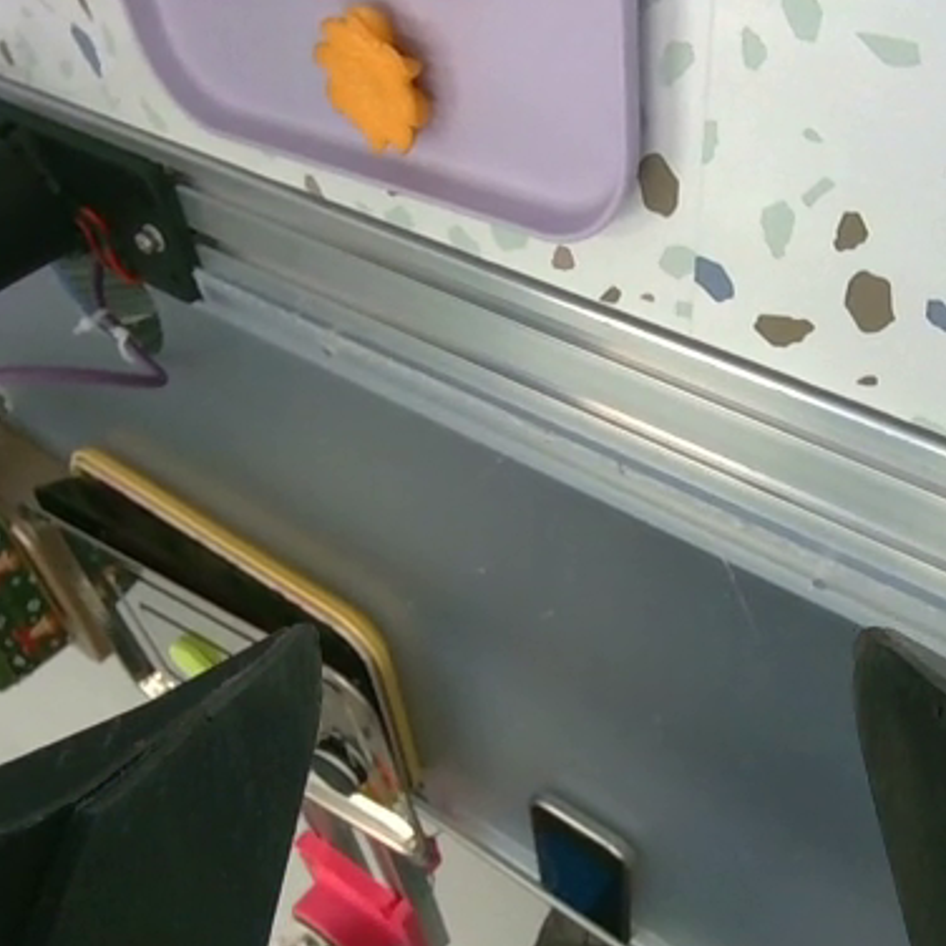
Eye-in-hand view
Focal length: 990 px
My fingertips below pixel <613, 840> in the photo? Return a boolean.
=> false
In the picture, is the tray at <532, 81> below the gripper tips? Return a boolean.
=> false
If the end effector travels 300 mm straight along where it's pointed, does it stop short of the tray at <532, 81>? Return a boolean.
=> false
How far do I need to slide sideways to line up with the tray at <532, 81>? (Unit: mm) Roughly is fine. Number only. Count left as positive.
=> +17
